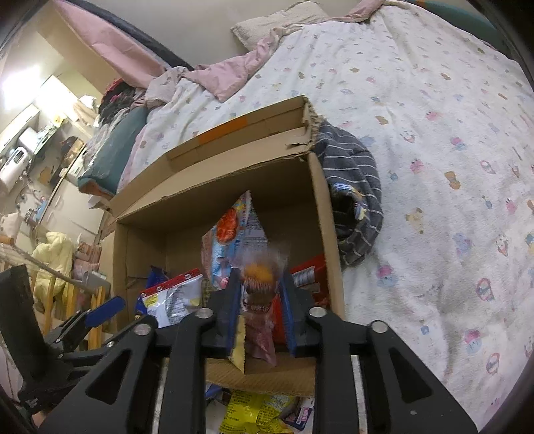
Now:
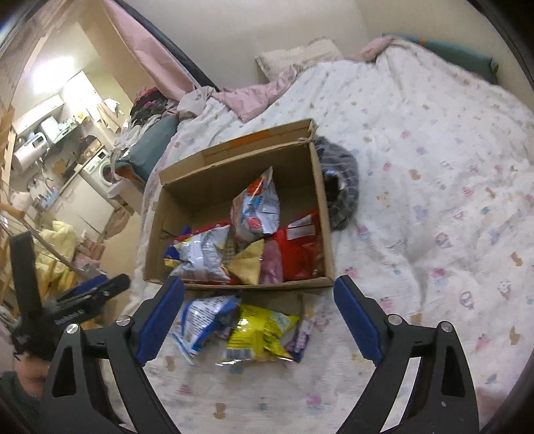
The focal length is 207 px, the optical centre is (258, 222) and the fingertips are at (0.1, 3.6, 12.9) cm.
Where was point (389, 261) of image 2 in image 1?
[418, 316]
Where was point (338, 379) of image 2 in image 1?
out of view
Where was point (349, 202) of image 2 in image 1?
[370, 235]
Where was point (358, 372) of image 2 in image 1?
out of view
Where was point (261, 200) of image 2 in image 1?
[238, 246]
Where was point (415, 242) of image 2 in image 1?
[451, 289]
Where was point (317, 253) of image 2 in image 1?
[324, 305]
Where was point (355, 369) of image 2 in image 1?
out of view
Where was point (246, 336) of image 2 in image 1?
[238, 425]
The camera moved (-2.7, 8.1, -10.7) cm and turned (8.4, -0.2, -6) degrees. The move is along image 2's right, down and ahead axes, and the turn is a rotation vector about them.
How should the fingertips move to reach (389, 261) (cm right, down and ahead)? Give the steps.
Same point in image 1: (418, 316)
Lens distortion: too large to triangulate
Depth by eye ≈ 23.8 cm
Right of the camera ≈ 18.1 cm
Down from the camera ≈ 5.4 cm
Offset = (right, down, depth) − fingertips = (18.1, 5.4, 23.8) − (0.1, 3.6, 12.9) = (18.0, 1.8, 10.9) cm
Would the fingertips close on that exact spot? no
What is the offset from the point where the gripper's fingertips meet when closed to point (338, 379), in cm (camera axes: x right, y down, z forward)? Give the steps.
Same point in image 1: out of view, so can't triangulate
Depth by eye ≈ 16.7 cm
Right of the camera ≈ 8.9 cm
Down from the camera ≈ 17.6 cm
Offset = (right, down, depth) − fingertips = (8.9, 17.6, 16.7) − (0.1, 3.6, 12.9) = (8.8, 14.0, 3.8) cm
Would the fingertips close on that exact spot? no
